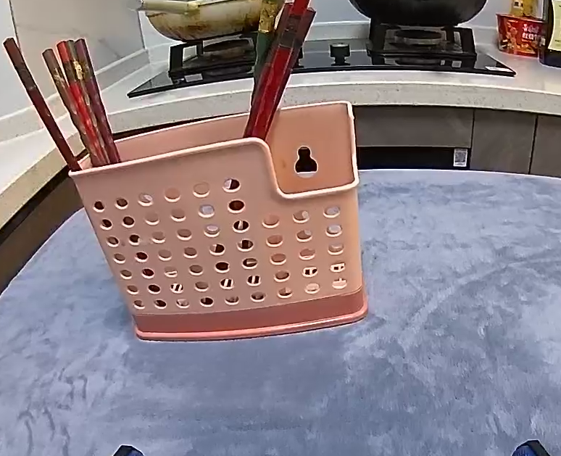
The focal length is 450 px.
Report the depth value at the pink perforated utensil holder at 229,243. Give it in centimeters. about 29.0 cm
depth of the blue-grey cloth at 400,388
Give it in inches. about 10.2 in
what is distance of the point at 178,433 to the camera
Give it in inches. about 10.2 in
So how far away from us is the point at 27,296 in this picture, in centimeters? about 43.4 cm
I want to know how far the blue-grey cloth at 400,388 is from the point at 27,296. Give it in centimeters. about 39.6 cm
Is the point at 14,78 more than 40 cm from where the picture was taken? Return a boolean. true
